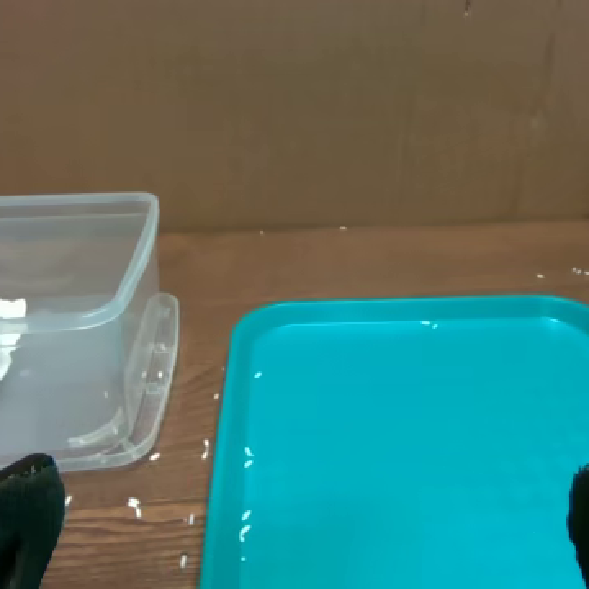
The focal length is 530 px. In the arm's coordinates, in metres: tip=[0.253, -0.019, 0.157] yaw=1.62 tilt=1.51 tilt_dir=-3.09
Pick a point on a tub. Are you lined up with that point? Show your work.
Tub: pixel (107, 329)
Going straight down, the gripper lands: below the image
Offset right in the image ≈ -0.105 m
Offset up in the image ≈ 0.154 m
Image right, in the arm's axes = (cos(yaw), sin(yaw)) = (cos(1.62), sin(1.62)) = (-0.049, 0.999)
Image up, in the arm's axes = (-sin(yaw), cos(yaw)) = (-0.999, -0.049)
Move = offset right * image right + offset up * image up = -0.105 * (-0.049, 0.999) + 0.154 * (-0.999, -0.049) = (-0.149, -0.112) m
New position = tip + move = (0.253, -0.019) + (-0.149, -0.112) = (0.104, -0.131) m
Length of the move = sqrt((-0.149)^2 + (-0.112)^2) = 0.186 m
Lined up (within 0.02 m)? 0.186 >= 0.02, so no
